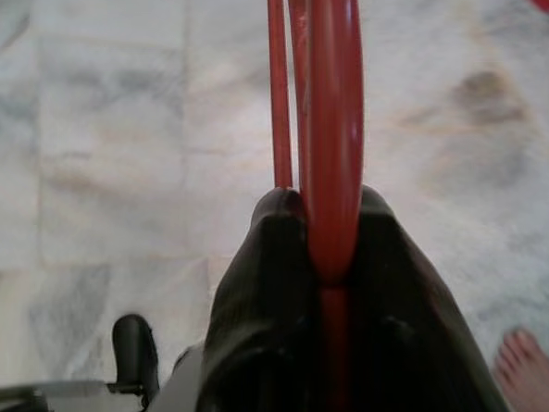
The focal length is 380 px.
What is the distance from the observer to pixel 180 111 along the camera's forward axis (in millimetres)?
682

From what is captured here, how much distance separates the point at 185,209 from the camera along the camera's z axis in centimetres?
66.6

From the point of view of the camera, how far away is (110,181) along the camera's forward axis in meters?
0.677

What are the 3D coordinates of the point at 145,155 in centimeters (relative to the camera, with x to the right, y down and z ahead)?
(-23.4, -9.3, 67.8)

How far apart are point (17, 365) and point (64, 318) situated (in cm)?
12.0

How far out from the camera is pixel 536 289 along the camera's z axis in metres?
0.642

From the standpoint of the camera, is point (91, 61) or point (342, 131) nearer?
point (342, 131)

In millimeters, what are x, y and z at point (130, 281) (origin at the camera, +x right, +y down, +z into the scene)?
(-256, 134, 660)

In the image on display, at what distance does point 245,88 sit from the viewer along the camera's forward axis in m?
0.680

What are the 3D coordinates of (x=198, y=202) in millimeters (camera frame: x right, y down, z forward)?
(-135, -7, 666)

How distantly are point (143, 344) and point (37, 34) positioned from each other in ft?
2.020

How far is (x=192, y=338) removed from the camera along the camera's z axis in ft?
2.127

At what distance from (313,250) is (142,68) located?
28.62 inches

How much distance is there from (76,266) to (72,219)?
84mm

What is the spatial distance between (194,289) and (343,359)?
2.039 ft

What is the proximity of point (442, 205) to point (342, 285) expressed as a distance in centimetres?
65.3

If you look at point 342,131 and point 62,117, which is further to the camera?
point 62,117

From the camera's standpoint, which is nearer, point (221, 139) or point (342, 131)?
point (342, 131)

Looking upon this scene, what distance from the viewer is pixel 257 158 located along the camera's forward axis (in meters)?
0.668

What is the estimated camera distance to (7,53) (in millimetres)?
710

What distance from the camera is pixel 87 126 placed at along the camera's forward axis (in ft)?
2.259
